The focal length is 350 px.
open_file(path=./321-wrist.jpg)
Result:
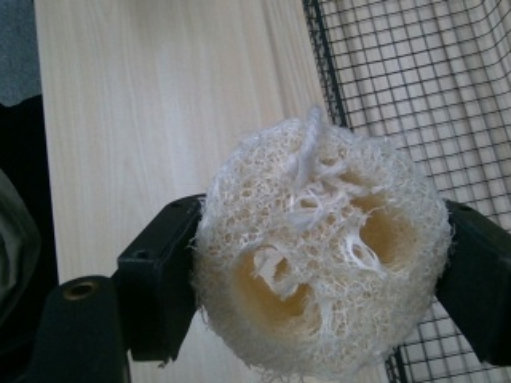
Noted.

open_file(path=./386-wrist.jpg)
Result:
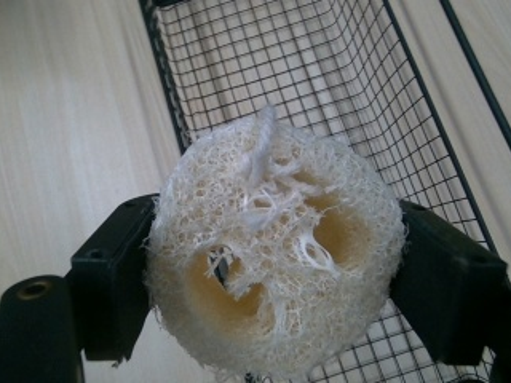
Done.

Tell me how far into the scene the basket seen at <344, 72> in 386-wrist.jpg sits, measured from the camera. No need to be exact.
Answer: 29 centimetres.
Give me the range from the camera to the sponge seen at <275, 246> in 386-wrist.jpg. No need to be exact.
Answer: 7 centimetres.
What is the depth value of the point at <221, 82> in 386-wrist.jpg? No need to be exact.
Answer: 29 centimetres.
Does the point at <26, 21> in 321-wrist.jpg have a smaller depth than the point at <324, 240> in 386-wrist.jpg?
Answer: No.
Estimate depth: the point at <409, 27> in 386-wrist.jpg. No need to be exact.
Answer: 30 centimetres.
